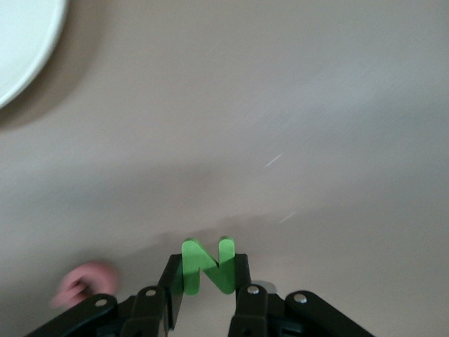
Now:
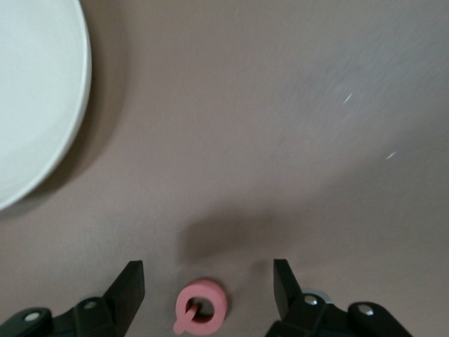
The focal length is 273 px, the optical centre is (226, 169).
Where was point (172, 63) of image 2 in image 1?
[141, 63]
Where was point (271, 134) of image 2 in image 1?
[204, 163]
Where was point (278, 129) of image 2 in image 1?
[211, 162]
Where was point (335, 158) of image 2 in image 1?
[247, 204]
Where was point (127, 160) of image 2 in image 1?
[64, 133]
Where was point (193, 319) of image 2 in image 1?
[75, 297]
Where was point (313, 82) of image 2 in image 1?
[254, 134]
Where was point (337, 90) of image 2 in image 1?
[270, 149]
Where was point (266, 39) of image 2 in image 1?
[232, 81]
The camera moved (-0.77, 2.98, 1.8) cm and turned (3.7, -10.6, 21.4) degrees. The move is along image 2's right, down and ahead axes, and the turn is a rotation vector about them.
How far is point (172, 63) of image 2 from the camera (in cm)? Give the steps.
Same point in image 1: (141, 63)
Lens distortion: small
With the camera's turn undone = (141, 63) rotated by (-3.7, 10.6, -21.4) degrees = (167, 114)
Shift in y = 114 − 63 = 51 px
Pixels from centre = 114 − 169 = -55 px
Depth = (focal length × move down − pixels from centre × move ahead) / shift = (273 × 2.98 − (-55) × 1.8) / 51 = (813.54 − (-99)) / 51 = 912.54 / 51 = 17.9 cm
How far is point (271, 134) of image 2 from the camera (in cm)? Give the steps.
Same point in image 1: (204, 163)
Lens distortion: small
With the camera's turn undone = (204, 163) rotated by (-3.7, 10.6, -21.4) degrees = (256, 179)
Shift in y = 179 − 134 = 45 px
Pixels from centre = 179 − 169 = 10 px
Depth = (focal length × move down − pixels from centre × move ahead) / shift = (273 × 2.98 − 10 × 1.8) / 45 = (813.54 − 18) / 45 = 795.54 / 45 = 17.7 cm
